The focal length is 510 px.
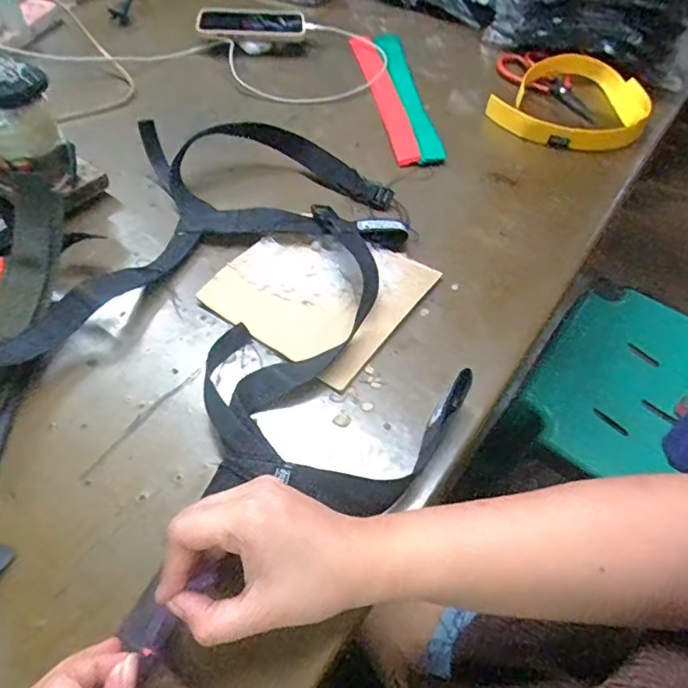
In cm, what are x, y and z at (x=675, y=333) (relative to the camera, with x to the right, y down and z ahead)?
(52.8, -1.7, 81.8)

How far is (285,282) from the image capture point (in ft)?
1.478

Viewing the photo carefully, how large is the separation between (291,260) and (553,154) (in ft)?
1.177

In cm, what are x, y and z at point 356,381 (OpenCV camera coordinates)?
(0.9, 2.9, 39.7)

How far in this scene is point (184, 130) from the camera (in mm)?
633

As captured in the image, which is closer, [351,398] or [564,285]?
[351,398]

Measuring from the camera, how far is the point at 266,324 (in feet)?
1.392

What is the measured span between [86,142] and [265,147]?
220mm

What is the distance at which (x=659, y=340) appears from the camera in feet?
2.676

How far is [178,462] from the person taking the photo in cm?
35.1

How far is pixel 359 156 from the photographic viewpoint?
61.1cm

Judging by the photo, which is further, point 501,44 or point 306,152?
point 501,44

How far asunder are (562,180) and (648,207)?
4.890ft

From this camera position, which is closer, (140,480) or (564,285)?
(140,480)

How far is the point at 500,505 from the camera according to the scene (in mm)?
309

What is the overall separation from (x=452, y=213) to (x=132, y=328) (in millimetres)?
331

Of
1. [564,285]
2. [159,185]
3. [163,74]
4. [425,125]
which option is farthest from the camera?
[163,74]

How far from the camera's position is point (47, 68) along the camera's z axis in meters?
0.667

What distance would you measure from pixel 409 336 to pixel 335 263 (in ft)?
0.317

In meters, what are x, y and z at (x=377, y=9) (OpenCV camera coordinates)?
(0.059, -0.584, 0.896)

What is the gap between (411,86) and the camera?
2.181 ft

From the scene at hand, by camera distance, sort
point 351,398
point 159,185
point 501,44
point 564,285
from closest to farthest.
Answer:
point 351,398
point 564,285
point 159,185
point 501,44

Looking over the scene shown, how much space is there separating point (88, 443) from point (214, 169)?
34.8 cm
